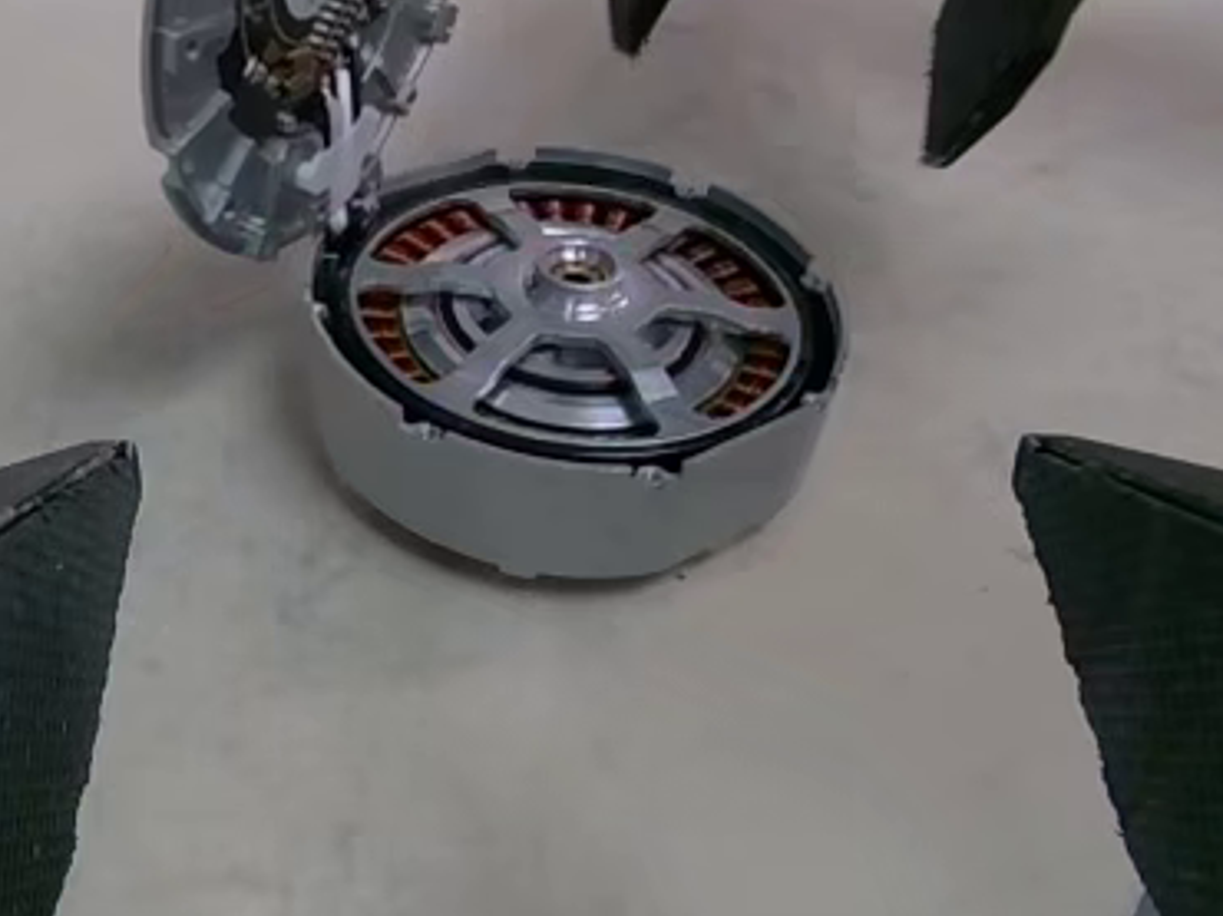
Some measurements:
> camera frame: the location of the spoked rotor located at (583, 269) relative to the motor housing located at (500, 497), as left/right, up/down, forward/back distances?
Options: 0.6 inches to the right / 1.5 inches up / 1.2 inches forward | 0.6 inches to the right / 1.5 inches down / 1.2 inches forward
0.6 inches to the right / 1.5 inches up / 1.2 inches forward
> Would the robot find the motor housing narrow enough for its fingers, which open to 2 inches?
Options: Yes | No
No
